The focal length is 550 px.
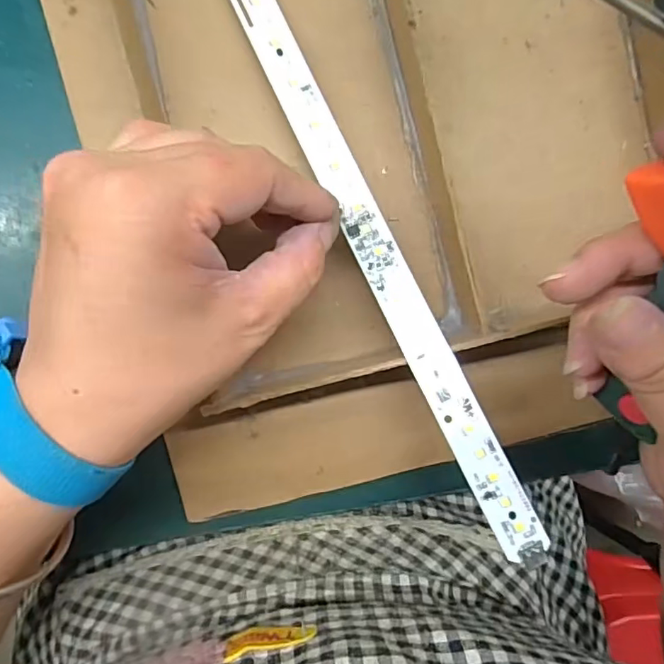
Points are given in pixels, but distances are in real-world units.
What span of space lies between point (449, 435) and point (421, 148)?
0.128 meters

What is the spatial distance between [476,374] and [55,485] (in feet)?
0.585

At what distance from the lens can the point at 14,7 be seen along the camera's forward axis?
24.9 centimetres

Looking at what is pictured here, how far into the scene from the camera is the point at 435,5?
0.248 m

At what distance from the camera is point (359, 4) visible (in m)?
0.247

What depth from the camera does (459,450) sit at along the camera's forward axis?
0.687 ft

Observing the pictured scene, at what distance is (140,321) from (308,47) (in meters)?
0.166

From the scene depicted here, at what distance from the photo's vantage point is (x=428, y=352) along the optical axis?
0.712 ft

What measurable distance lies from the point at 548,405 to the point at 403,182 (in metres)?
0.123

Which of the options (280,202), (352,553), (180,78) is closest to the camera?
(280,202)

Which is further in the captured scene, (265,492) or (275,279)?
(265,492)

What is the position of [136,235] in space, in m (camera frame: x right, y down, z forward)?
(-0.050, -0.025, 0.142)

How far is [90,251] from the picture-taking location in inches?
5.64

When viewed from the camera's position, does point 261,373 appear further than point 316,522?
No

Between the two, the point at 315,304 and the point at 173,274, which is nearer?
the point at 173,274

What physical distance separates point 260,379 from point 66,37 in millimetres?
173

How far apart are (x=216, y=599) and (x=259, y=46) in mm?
254

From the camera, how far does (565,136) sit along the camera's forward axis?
244mm

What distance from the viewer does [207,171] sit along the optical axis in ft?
0.502

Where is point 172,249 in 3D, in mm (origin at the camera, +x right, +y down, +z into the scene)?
(-42, -22, 147)

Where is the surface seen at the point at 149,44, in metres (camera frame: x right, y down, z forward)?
(-0.080, -0.126, 0.245)

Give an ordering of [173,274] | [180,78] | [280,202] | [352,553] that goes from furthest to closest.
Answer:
[352,553], [180,78], [280,202], [173,274]

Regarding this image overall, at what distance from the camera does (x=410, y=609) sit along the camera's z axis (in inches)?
8.87
